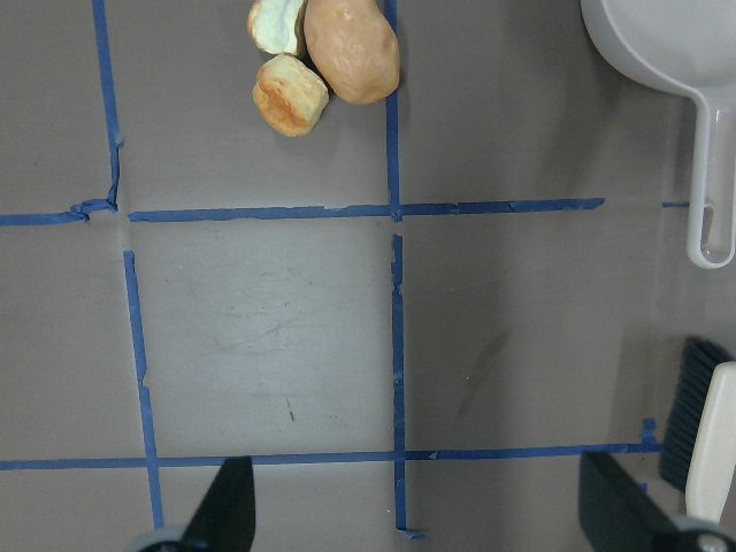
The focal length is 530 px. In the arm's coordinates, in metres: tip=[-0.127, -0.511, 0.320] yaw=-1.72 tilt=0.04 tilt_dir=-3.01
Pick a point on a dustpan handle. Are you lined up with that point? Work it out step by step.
Dustpan handle: pixel (714, 158)
Where the gripper would land: (382, 286)
Error right in the picture ≈ 0.248 m
Error up in the picture ≈ 0.105 m
Picture right, in the arm's axes = (cos(yaw), sin(yaw)) = (cos(-1.72), sin(-1.72)) = (-0.149, -0.989)
Picture up, in the arm's axes = (-sin(yaw), cos(yaw)) = (0.989, -0.149)
Move = error right × picture right + error up × picture up = 0.248 × (-0.149, -0.989) + 0.105 × (0.989, -0.149) = (0.067, -0.261) m
Goal = tip + move = (-0.127, -0.511) + (0.067, -0.261) = (-0.060, -0.772) m
Length of the move = √(0.067² + (-0.261)²) = 0.269 m
Lined up (within 0.02 m)? 0.269 ≥ 0.02, so no
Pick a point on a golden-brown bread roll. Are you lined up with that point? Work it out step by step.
Golden-brown bread roll: pixel (290, 92)
Where the gripper would land: (382, 286)
Error right in the picture ≈ -0.068 m
Error up in the picture ≈ 0.160 m
Picture right, in the arm's axes = (cos(yaw), sin(yaw)) = (cos(-1.72), sin(-1.72)) = (-0.149, -0.989)
Picture up, in the arm's axes = (-sin(yaw), cos(yaw)) = (0.989, -0.149)
Move = error right × picture right + error up × picture up = -0.068 × (-0.149, -0.989) + 0.160 × (0.989, -0.149) = (0.168, 0.043) m
Goal = tip + move = (-0.127, -0.511) + (0.168, 0.043) = (0.041, -0.468) m
Length of the move = √(0.168² + 0.043²) = 0.173 m
Lined up (within 0.02 m)? 0.173 ≥ 0.02, so no
